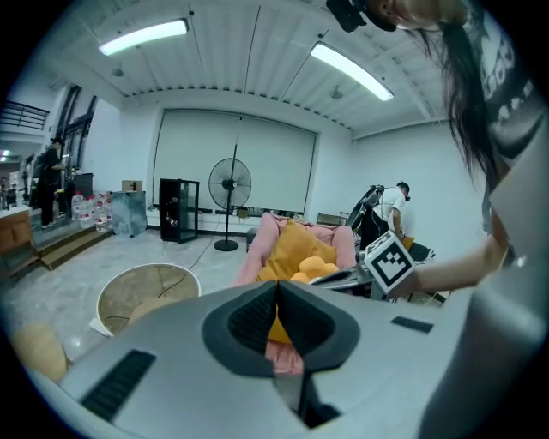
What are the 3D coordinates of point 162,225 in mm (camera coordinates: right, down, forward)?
(-1872, 140, 1755)

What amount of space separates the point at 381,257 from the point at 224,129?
3037 mm

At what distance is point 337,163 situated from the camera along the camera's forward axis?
2.76 m

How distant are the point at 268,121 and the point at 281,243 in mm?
2815

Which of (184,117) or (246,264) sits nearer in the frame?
(246,264)

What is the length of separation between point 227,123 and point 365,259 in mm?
3067

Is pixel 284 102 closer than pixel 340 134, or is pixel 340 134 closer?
pixel 284 102

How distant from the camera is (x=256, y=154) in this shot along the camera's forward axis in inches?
99.63

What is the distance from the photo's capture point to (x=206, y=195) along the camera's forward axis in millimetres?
2456

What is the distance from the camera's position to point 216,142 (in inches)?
89.39

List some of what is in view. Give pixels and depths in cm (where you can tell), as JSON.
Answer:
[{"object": "standing fan", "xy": [229, 182], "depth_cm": 185.1}, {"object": "ribbed white ceiling", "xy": [258, 78]}]

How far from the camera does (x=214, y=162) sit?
2.35m

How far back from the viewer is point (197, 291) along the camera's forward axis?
612mm

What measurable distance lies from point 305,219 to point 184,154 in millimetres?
3012

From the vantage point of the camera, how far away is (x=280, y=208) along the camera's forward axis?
2.92 metres

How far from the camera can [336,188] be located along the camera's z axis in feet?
9.45

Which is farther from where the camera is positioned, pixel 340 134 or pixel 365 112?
pixel 340 134

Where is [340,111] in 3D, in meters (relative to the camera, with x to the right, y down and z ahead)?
(1.341, -2.147, 2.006)
